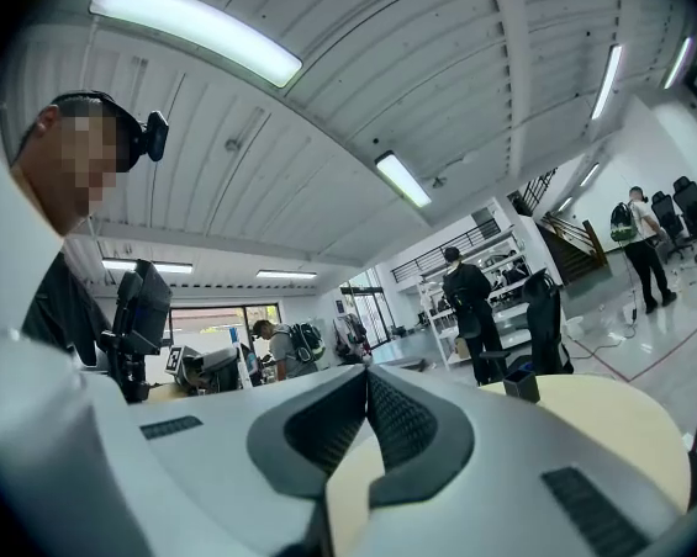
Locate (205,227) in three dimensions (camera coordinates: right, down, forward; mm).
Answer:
(-1783, -616, 1990)

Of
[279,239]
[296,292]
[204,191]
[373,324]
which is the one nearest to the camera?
[204,191]

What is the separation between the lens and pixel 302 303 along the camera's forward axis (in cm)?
498.6

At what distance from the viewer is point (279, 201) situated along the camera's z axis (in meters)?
2.04

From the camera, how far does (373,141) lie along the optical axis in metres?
1.58

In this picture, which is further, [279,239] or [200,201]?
[279,239]

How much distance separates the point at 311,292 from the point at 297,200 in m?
3.42

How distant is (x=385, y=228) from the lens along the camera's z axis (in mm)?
3359

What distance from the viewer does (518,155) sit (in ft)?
5.83

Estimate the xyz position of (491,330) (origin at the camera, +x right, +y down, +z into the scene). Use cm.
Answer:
(168.9, 64.3, 182.2)

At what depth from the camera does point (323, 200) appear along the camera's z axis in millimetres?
2236

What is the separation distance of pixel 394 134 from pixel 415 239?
2.48m

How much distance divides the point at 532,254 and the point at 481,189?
1507mm

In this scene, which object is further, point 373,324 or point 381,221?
point 373,324

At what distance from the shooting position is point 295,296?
4.92 m

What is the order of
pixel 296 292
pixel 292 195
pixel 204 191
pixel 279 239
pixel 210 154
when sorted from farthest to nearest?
pixel 296 292 → pixel 279 239 → pixel 292 195 → pixel 204 191 → pixel 210 154

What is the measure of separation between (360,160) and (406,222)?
199.8 centimetres

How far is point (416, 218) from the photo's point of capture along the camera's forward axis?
9.792ft

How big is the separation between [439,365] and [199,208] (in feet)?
14.57

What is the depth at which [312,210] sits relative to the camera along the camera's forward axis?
2.37 metres

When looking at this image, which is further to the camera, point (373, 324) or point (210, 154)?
point (373, 324)

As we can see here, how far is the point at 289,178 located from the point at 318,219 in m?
0.88

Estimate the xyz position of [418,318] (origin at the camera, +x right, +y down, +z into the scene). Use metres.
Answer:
(2.165, 1.261, 5.475)
